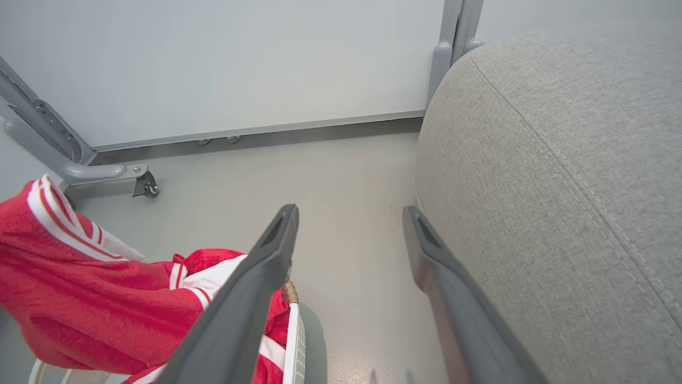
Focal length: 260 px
- For the surface at x=496, y=293 and the surface at x=377, y=108, whose distance to the camera is larger? Answer in a sentence.
- The surface at x=377, y=108 lies farther out.
- Does the gap between the lens and the surface at x=464, y=84 exceed 48 centimetres? Write 1 for yes and 0 for no.
- 0
- Tell me the distance between the camera and the surface at x=71, y=236. Give it in cm. No need to be exact. Tell me briefly.
- Maybe 21 centimetres.
- Can you tell how far the surface at x=614, y=124 is from the camera? Give it in cm. No need to be exact. Tell me briefly.
- 17 centimetres, roughly.
- More than 40 centimetres between the camera and the surface at x=383, y=124? Write 1 for yes and 0 for no.
- 1
